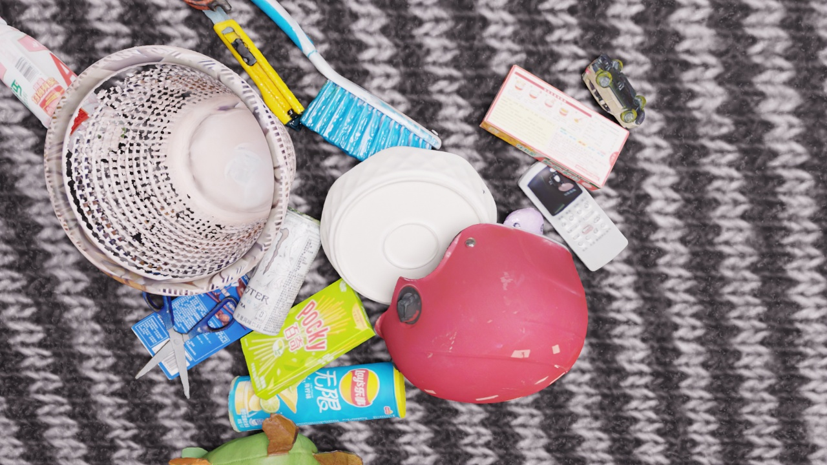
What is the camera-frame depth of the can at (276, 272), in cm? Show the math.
Opposite edges: (306, 214), (252, 330)
Actual size across the line of sight ~ 15.1 cm
Size in pixels = sqrt((306 - 252)**2 + (330 - 214)**2) = 128 px
Focal length ~ 590 px
Distance from the camera = focal length * actual size / size in pixels = 590 * 15.1 / 128 = 69.6 cm
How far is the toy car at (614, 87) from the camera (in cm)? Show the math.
Opposite edges: (595, 59), (637, 126)
Actual size across the line of sight ~ 9.1 cm
Size in pixels = sqrt((637 - 595)**2 + (126 - 59)**2) = 79 px
Distance from the camera = focal length * actual size / size in pixels = 590 * 9.1 / 79 = 68.0 cm
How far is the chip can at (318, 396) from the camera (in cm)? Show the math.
Opposite edges: (228, 404), (405, 389)
Actual size across the line of sight ~ 22.2 cm
Size in pixels = sqrt((405 - 228)**2 + (404 - 389)**2) = 178 px
Distance from the camera = focal length * actual size / size in pixels = 590 * 22.2 / 178 = 73.6 cm
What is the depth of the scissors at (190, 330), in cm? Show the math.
Opposite edges: (136, 377), (247, 277)
Actual size across the line of sight ~ 18.4 cm
Size in pixels = sqrt((247 - 136)**2 + (377 - 277)**2) = 149 px
Distance from the camera = focal length * actual size / size in pixels = 590 * 18.4 / 149 = 72.9 cm
